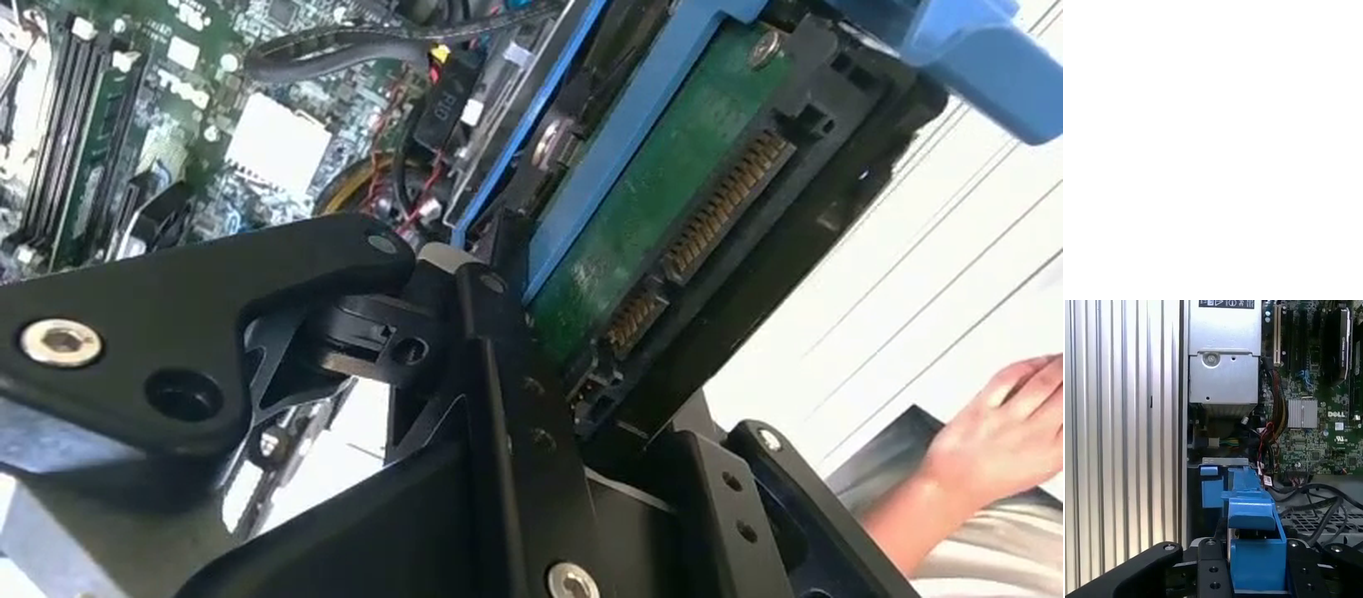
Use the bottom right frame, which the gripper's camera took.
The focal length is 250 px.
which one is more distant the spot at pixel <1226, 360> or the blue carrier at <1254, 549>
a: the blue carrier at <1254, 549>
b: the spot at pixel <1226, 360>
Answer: b: the spot at pixel <1226, 360>
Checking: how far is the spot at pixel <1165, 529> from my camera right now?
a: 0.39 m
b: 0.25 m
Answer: a: 0.39 m
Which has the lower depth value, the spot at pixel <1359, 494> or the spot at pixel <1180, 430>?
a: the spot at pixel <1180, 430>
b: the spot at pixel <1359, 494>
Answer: a: the spot at pixel <1180, 430>
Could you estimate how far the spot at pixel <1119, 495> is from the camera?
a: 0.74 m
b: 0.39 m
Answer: b: 0.39 m
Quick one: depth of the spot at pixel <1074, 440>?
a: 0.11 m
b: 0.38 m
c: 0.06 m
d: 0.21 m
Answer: b: 0.38 m
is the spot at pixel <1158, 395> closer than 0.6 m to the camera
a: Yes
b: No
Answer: a: Yes
